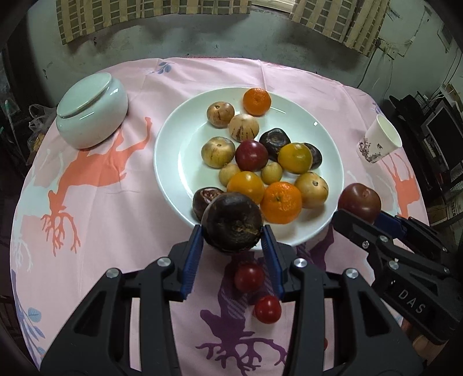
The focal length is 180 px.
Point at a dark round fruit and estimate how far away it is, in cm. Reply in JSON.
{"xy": [232, 222], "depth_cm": 11.0}
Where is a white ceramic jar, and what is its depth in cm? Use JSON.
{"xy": [92, 108], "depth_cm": 17.7}
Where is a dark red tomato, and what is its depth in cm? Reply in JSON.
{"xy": [249, 276], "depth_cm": 15.4}
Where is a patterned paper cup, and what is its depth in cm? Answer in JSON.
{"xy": [381, 138], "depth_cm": 21.2}
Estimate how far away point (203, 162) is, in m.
0.226
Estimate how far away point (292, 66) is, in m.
0.759
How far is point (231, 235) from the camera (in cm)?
10.9
